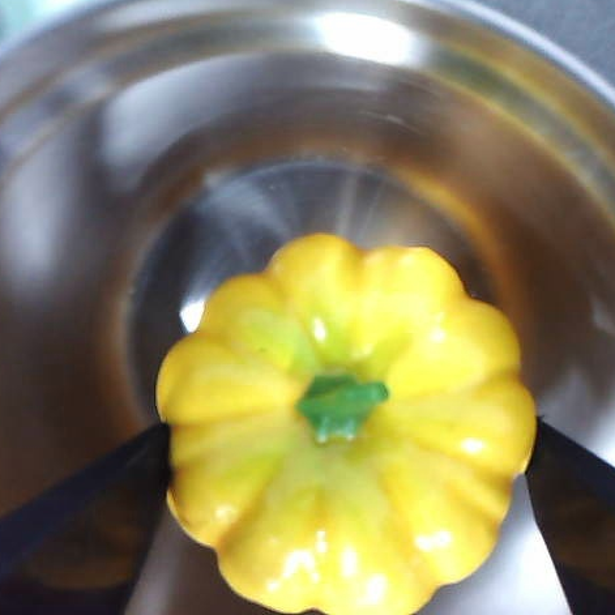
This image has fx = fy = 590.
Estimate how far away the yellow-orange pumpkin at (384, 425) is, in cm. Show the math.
Real size ≈ 6.4 cm
Opposite edges: (170, 425), (534, 425)
Apparent size = 534 - 170 = 364 px
Depth = focal length * real size / apparent size = 590 * 6.4 / 364 = 10.4 cm
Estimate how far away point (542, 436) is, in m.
0.11
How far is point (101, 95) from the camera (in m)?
0.12
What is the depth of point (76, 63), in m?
0.11
